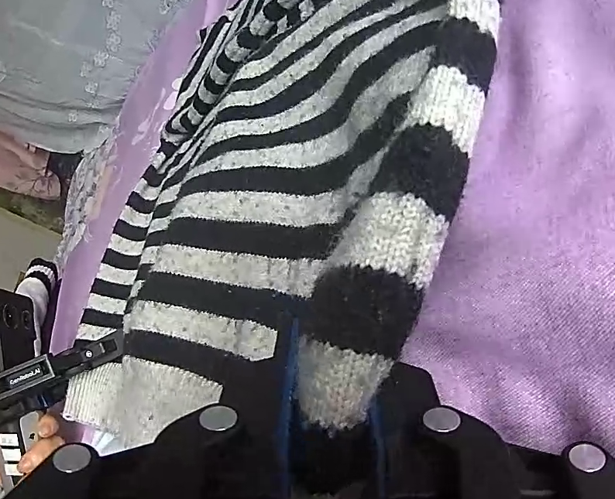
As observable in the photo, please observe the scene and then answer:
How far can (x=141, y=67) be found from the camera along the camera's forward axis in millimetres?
994

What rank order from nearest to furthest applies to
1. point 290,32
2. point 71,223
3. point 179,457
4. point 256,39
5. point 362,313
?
point 179,457, point 362,313, point 290,32, point 256,39, point 71,223

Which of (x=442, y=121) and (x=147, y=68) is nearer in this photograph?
(x=442, y=121)

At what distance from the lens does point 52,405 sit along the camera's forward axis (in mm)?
335

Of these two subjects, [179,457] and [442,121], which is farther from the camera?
[442,121]

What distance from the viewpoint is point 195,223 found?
21.2cm

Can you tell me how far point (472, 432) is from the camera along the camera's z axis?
7.5 centimetres

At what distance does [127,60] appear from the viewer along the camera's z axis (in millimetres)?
979

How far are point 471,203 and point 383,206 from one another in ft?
0.093

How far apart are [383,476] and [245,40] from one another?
309mm

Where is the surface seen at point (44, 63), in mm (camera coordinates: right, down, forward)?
(-653, -440, 971)

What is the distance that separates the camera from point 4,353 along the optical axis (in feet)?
1.078

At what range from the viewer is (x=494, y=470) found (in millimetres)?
65

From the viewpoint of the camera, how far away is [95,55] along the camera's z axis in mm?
959

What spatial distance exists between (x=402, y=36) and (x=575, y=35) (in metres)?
0.067

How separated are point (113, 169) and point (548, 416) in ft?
2.613

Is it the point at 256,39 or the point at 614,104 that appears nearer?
the point at 614,104

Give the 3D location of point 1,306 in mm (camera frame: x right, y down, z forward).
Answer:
(-262, 55, 346)

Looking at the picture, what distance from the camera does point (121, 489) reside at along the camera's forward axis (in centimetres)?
6.9

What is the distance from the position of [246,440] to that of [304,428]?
0.017 m

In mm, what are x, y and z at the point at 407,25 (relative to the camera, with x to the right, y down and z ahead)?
(35, -79, 153)

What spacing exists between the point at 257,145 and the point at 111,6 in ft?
2.889

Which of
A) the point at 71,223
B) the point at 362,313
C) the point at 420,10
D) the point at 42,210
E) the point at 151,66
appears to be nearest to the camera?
the point at 362,313
